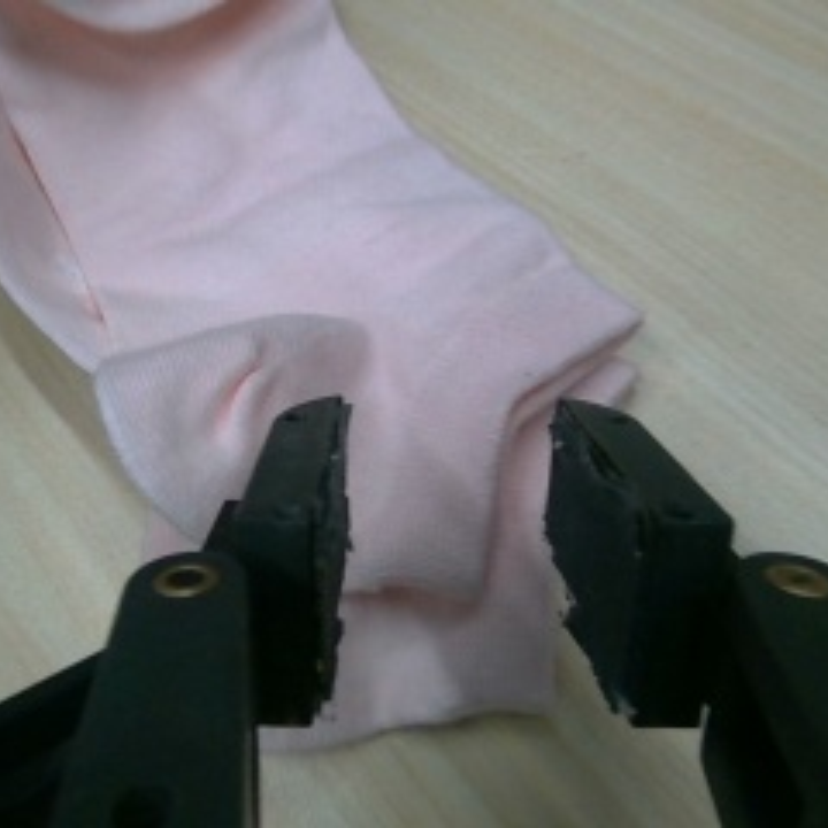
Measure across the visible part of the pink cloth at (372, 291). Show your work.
Real size ≈ 7.9 cm
Opposite edges: (110, 436), (518, 211)
Size in pixels = √((518 - 110)² + (436 - 211)²) = 466 px
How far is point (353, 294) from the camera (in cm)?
13.3
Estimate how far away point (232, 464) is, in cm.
11.1
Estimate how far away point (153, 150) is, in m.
0.17
